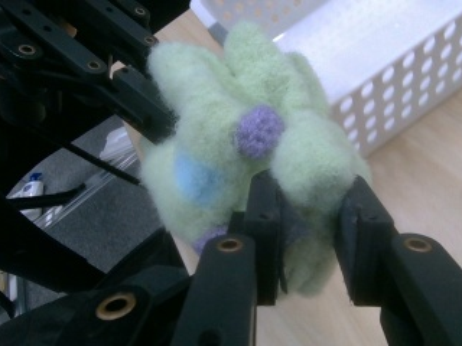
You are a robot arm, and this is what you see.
Question: how wide would u say the small purple pom-pom located at (259,131) is
No need to be exact.
Answer: 0.01 m

